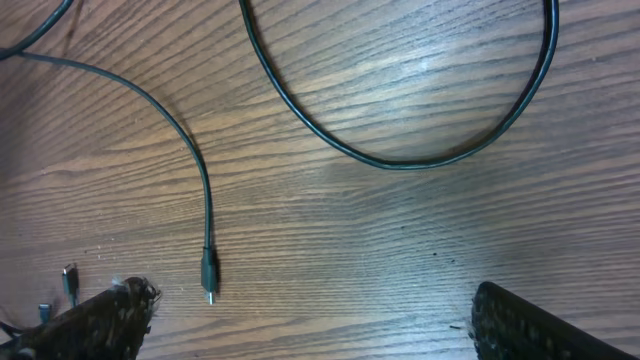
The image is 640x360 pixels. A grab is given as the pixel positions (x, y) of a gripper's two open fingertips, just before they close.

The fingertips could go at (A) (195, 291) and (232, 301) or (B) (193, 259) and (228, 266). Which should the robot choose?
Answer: B

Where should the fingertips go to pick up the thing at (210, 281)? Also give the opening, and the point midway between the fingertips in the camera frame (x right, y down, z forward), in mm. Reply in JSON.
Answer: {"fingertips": [[192, 262], [229, 270]], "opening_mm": 36, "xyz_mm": [-85, 71, 261]}

